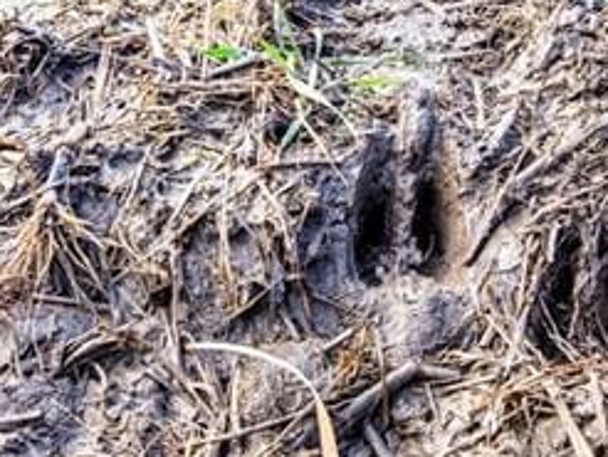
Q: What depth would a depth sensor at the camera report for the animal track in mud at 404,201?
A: ~459 mm
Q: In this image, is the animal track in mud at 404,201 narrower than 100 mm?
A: yes
